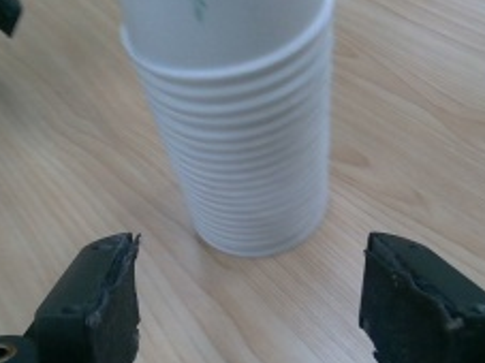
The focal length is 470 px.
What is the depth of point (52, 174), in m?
0.288
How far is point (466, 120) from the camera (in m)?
0.251
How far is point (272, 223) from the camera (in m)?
0.207
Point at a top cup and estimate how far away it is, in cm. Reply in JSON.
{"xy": [208, 33], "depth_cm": 13.3}
